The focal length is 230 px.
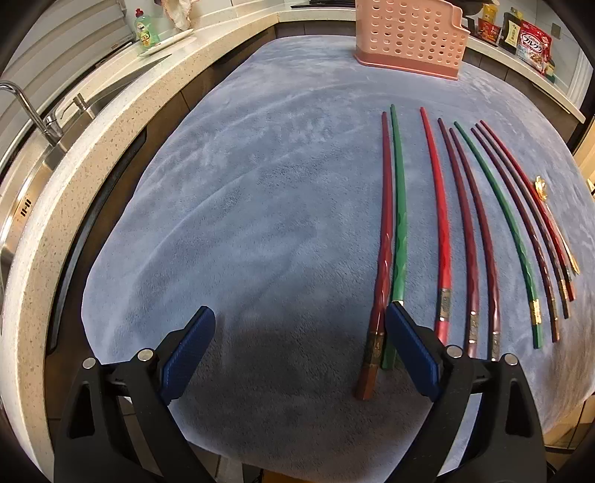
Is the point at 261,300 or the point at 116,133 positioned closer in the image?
the point at 261,300

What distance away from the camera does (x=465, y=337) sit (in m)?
0.10

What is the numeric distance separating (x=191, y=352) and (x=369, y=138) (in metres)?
0.20

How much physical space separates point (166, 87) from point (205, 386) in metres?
0.35

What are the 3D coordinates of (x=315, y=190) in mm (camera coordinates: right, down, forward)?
(12, -36, 160)

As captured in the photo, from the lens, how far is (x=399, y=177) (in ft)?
0.53

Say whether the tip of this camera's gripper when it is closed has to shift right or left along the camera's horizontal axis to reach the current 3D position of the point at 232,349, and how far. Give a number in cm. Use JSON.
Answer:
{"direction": "left", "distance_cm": 3.9}

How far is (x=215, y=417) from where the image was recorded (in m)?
0.10

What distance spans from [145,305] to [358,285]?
5.74 inches

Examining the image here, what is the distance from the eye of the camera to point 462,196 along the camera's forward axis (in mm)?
145

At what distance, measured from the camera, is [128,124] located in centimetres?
19.0

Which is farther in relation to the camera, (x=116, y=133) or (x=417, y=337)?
(x=116, y=133)

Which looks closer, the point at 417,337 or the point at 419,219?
the point at 417,337

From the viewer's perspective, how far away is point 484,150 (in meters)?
0.17

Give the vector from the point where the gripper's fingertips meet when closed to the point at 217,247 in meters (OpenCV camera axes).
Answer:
(-0.054, -0.031, 0.018)

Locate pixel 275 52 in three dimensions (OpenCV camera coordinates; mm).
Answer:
(-44, -358, 322)

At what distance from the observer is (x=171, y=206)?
0.550 ft

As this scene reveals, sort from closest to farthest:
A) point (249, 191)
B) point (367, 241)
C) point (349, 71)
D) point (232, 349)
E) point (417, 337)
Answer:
point (417, 337)
point (232, 349)
point (367, 241)
point (249, 191)
point (349, 71)

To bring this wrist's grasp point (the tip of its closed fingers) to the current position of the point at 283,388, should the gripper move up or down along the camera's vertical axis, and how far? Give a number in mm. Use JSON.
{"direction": "down", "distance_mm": 47}

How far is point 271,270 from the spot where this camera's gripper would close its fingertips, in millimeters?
24

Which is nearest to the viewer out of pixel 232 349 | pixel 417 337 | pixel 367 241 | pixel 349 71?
pixel 417 337

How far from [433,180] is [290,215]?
0.390 feet

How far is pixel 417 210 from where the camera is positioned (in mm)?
147

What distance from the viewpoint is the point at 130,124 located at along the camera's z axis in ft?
0.64

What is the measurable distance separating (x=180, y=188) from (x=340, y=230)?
13.9 centimetres

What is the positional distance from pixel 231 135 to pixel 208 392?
215 mm

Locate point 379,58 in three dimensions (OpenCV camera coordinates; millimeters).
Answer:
(125, -280, 250)
